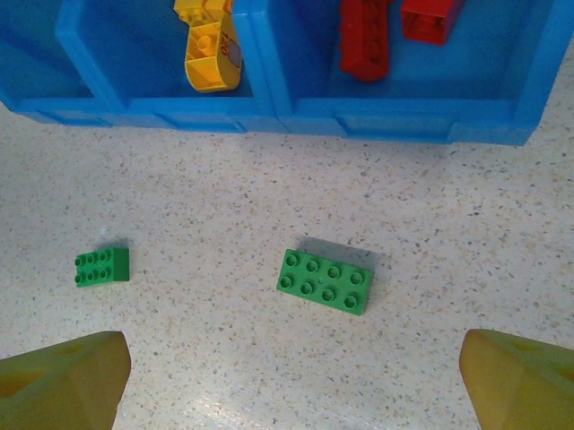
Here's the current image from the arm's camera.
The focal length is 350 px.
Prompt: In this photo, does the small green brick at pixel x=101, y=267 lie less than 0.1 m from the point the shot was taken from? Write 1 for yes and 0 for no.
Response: 0

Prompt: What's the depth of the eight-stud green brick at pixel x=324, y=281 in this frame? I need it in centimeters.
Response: around 25 cm

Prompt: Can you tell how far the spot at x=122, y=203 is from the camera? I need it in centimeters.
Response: around 35 cm

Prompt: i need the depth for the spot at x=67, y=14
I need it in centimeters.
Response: around 25 cm

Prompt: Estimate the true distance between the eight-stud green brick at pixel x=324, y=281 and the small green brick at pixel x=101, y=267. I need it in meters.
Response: around 0.21 m

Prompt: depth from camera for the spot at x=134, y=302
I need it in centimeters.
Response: around 33 cm

